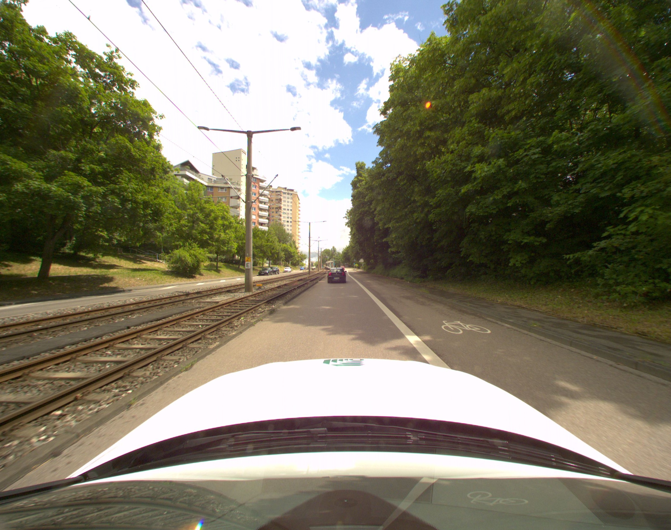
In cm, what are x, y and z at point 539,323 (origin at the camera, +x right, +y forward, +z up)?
(450, 567, -133)

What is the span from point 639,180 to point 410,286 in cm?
1117

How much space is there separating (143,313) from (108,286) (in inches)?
550

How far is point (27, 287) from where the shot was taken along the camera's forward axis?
13.9 metres

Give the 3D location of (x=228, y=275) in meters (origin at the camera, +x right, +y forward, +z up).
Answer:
(-16.81, 37.99, -1.76)

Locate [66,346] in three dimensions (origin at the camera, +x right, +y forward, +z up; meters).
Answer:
(-5.33, 4.89, -1.60)

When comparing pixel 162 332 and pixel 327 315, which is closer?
pixel 162 332

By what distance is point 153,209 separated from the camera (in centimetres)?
1618

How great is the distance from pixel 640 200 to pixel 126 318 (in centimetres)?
1323

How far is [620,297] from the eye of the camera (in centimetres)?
658

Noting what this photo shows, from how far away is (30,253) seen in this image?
23.2m

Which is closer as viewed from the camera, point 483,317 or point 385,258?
point 483,317

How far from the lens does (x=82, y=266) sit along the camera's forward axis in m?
24.4

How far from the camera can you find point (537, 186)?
8963 mm

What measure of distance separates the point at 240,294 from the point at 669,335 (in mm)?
14996

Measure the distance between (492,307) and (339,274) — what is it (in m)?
14.9

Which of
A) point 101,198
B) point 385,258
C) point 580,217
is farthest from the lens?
point 385,258

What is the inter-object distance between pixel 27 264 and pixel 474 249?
33.1m

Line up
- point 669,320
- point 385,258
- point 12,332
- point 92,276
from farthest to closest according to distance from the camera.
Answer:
point 385,258 → point 92,276 → point 12,332 → point 669,320

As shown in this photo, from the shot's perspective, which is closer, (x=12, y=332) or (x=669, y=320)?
(x=669, y=320)

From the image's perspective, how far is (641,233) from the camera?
21.0 ft

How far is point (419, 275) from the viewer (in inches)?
785

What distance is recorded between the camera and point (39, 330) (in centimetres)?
581
